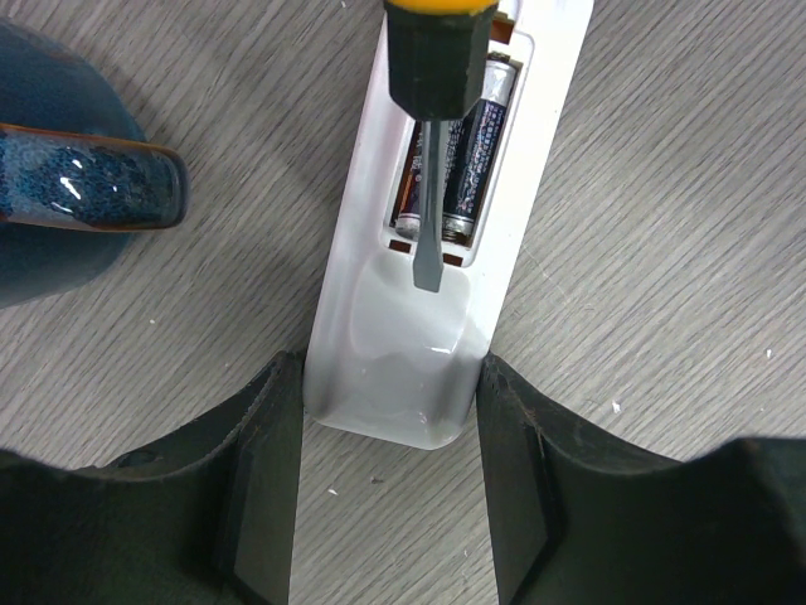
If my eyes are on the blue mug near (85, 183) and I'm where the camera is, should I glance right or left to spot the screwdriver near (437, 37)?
Right.
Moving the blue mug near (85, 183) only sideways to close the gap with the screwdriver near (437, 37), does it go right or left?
Right.
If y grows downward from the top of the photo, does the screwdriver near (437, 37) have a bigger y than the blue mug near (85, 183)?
No.
